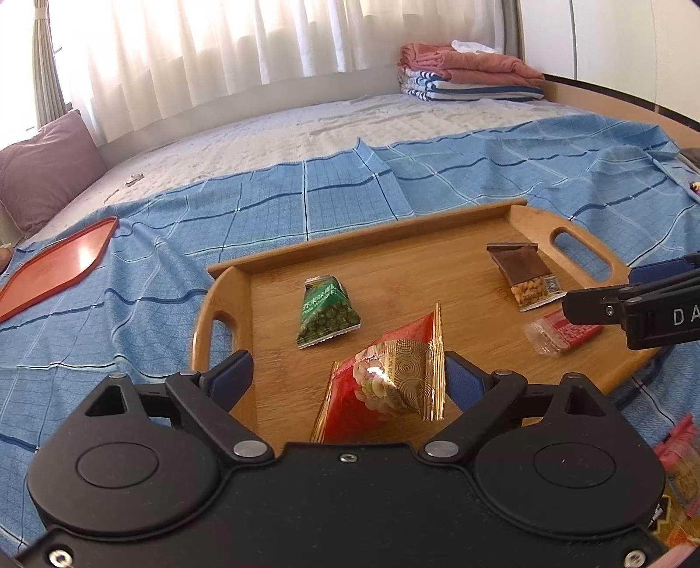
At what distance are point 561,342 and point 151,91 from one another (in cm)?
164.5

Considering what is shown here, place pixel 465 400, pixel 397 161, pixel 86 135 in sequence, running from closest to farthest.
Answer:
1. pixel 465 400
2. pixel 397 161
3. pixel 86 135

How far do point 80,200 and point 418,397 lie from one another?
1298 mm

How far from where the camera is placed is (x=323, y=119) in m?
1.00

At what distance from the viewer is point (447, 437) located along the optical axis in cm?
6.4

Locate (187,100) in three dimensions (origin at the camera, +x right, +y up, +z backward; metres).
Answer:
(-0.727, 0.785, -1.187)

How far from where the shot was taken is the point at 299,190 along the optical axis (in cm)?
46.7

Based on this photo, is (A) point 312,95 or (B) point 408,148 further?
(A) point 312,95

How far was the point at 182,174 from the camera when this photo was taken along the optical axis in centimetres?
74.2

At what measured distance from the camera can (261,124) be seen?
1.12 metres

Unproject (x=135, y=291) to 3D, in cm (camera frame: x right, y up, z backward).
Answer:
(-25.2, -1.9, -32.7)

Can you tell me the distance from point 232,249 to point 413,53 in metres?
1.34

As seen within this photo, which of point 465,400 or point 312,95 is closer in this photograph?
point 465,400

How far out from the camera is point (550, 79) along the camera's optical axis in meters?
1.03

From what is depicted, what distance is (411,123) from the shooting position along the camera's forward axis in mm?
819

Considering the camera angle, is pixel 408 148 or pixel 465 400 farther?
pixel 408 148

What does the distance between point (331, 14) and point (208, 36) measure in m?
0.54

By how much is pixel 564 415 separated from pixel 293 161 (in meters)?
0.67

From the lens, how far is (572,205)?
0.35 metres

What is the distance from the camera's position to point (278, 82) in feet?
4.09

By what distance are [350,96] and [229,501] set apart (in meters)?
1.57

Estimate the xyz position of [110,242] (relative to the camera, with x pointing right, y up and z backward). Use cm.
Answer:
(-41.3, 5.6, -45.7)

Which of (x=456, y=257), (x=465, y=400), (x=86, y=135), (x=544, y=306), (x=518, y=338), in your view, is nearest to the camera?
(x=465, y=400)
